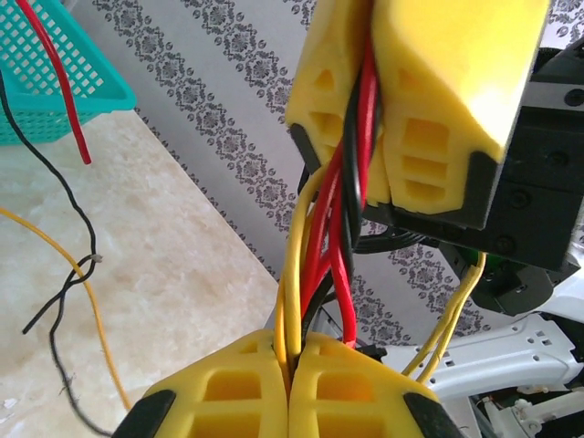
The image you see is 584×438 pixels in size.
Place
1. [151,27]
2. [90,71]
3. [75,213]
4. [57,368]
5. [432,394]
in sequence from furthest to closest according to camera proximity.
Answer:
[151,27]
[90,71]
[75,213]
[57,368]
[432,394]

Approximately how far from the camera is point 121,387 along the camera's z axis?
31.0 centimetres

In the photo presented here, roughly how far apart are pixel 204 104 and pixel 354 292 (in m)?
0.457

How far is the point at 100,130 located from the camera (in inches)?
20.06

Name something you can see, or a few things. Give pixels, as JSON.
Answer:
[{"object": "cables", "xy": [321, 239]}]

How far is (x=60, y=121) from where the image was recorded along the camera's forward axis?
364mm

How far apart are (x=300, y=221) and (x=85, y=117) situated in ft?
1.232

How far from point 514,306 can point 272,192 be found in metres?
0.504

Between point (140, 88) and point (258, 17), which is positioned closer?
point (258, 17)

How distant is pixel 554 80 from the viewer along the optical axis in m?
0.123

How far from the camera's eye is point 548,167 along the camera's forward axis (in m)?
0.112

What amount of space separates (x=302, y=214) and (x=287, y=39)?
1.993 feet

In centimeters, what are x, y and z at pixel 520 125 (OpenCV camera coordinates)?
(7.7, -3.2, 11.7)

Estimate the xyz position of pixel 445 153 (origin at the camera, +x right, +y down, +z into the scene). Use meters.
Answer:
(0.035, -0.015, 0.078)

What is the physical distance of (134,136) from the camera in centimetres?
56.9

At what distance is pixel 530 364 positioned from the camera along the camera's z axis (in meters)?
0.347

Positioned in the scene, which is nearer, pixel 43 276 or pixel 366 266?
pixel 43 276

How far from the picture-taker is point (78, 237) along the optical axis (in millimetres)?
370
